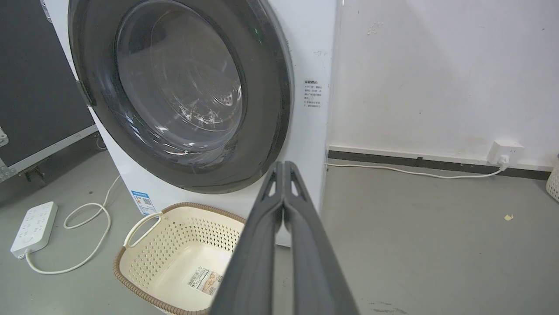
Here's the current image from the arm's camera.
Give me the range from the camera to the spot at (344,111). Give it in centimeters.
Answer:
approx. 92.0 cm
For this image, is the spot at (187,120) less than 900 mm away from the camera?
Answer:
yes
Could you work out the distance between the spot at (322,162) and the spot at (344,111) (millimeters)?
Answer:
approx. 561 mm
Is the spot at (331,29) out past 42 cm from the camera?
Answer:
no
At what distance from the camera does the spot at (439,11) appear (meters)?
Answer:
approx. 0.664 m
